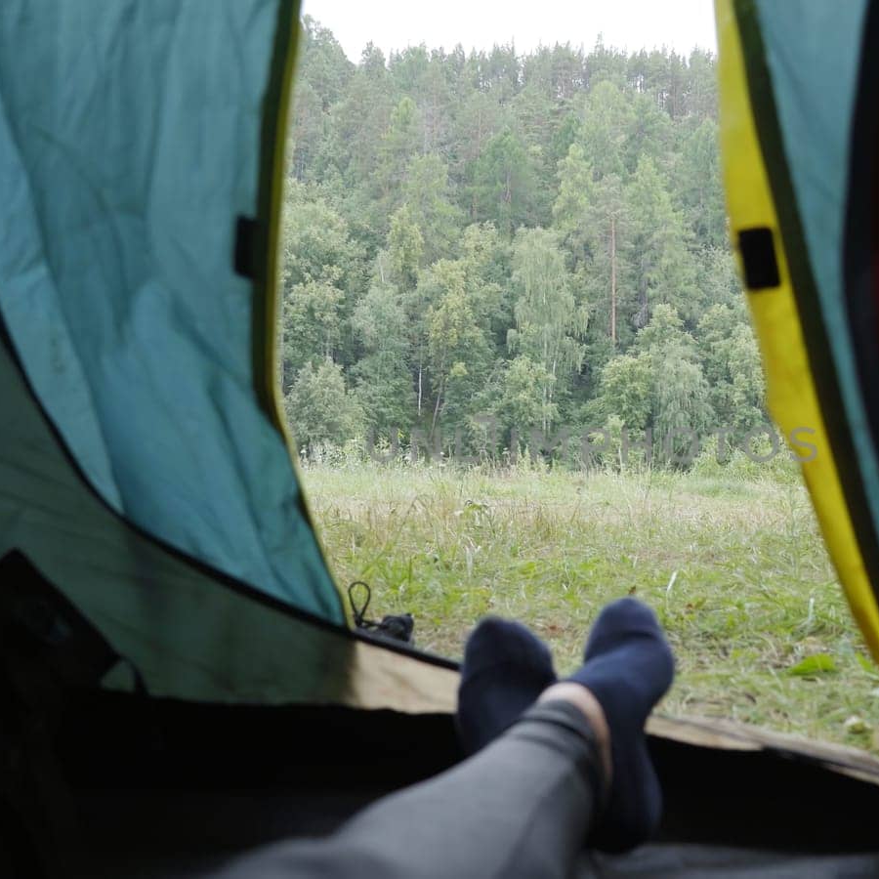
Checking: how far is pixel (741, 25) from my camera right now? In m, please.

0.923 m

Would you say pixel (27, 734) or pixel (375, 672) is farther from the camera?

pixel (375, 672)

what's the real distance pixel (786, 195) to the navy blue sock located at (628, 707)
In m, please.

0.430 m

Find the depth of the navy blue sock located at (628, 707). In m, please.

1.032 m

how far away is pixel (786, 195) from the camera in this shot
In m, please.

0.932 m

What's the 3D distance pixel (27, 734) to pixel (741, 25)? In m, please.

0.739 m

